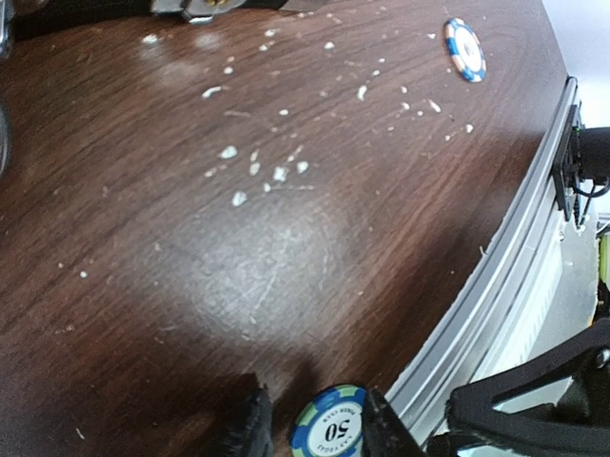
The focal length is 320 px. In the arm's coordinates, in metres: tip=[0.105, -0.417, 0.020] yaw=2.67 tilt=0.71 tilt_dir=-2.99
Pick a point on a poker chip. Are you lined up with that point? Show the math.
Poker chip: pixel (462, 42)
Spot straight below the gripper: (298, 389)
Gap right in the picture: about 0.102 m
Gap up in the picture: about 0.162 m
Picture right, in the arm's axes = (cos(yaw), sin(yaw)) = (cos(2.67), sin(2.67)) = (-0.891, 0.454)
Picture up, in the arm's axes = (-sin(yaw), cos(yaw)) = (-0.454, -0.891)
Move = gap right * picture right + gap up * picture up = 0.102 * (-0.891, 0.454) + 0.162 * (-0.454, -0.891) = (-0.164, -0.098) m
Target = tip + move = (0.105, -0.417) + (-0.164, -0.098) = (-0.059, -0.515) m
Distance to move = sqrt((-0.164)^2 + (-0.098)^2) = 0.191 m
Lined up (within 0.02 m)? 0.191 >= 0.02, so no
